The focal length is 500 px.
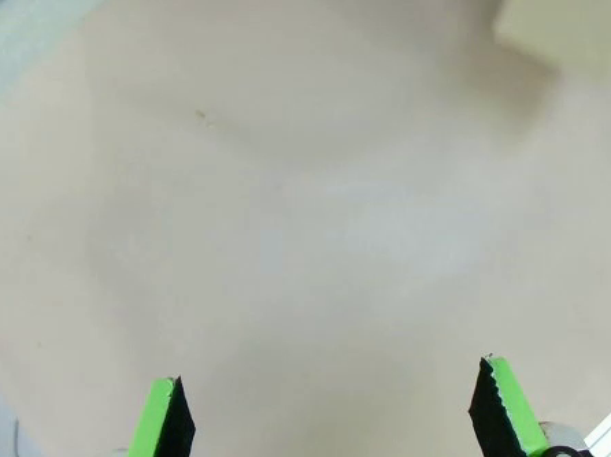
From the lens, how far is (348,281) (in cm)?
39.0

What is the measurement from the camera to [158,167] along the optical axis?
0.411 meters

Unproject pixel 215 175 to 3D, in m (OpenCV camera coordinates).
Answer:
(-0.074, -0.044, 0.406)

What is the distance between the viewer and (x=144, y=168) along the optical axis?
411 millimetres

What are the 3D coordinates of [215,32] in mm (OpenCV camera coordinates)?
(-80, -177, 420)

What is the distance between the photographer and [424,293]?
385mm

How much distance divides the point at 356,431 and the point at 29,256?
1.087 feet

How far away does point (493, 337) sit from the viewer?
37.7 centimetres

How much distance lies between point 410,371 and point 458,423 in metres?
0.062

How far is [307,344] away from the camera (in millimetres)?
387

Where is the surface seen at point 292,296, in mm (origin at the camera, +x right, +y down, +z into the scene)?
(-10, 54, 392)

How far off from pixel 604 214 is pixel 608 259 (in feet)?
0.129

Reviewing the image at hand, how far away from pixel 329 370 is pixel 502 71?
29.4 cm

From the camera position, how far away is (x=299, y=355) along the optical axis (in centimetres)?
38.7

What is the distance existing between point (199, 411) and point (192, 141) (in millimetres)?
227

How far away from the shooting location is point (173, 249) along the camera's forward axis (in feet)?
1.321

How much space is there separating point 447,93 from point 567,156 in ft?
0.389

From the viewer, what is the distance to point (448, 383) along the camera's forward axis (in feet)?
1.234
